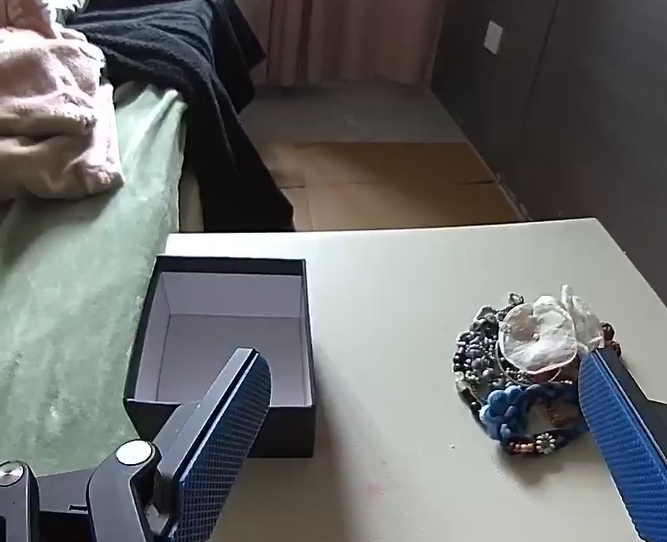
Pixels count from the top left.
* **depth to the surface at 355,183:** 126.4 centimetres.
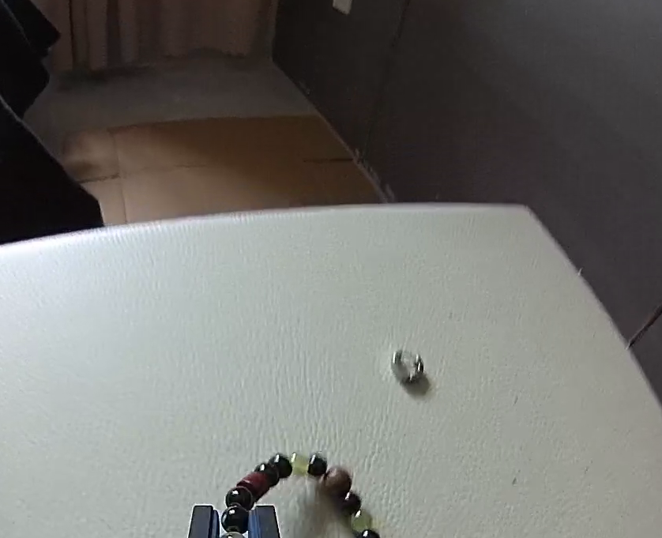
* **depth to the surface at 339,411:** 16.8 centimetres.
